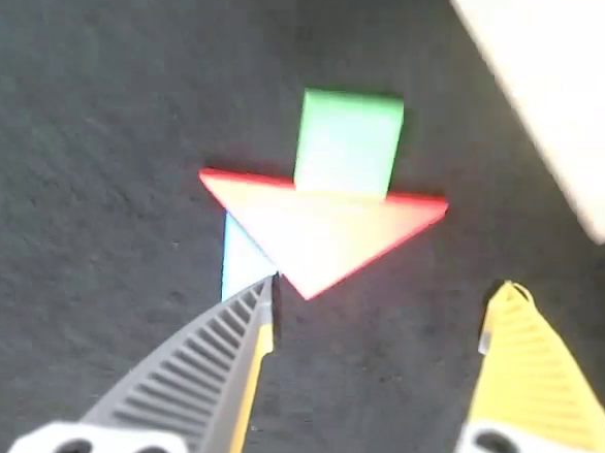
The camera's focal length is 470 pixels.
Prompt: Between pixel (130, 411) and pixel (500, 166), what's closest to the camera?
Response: Pixel (130, 411) is closest.

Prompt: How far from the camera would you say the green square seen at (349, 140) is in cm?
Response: About 16.3 cm from the camera.

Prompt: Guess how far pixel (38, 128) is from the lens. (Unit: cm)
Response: The depth is 17.7 cm.

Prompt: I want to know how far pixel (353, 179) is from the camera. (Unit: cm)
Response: That's 16.8 cm.

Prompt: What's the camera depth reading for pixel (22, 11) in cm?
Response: Pixel (22, 11) sits about 16.1 cm away.

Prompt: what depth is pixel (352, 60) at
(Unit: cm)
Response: Pixel (352, 60) sits about 16.3 cm away.

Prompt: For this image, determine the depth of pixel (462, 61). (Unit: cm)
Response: It's about 16.3 cm away.

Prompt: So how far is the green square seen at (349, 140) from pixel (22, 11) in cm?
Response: About 12.2 cm apart.

